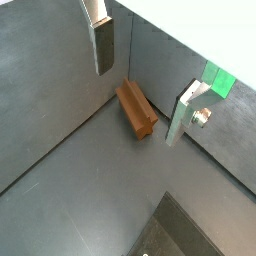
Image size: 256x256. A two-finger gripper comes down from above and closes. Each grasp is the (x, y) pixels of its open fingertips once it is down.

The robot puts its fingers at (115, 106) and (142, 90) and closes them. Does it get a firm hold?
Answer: Yes

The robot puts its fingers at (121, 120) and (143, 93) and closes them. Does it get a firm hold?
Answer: Yes

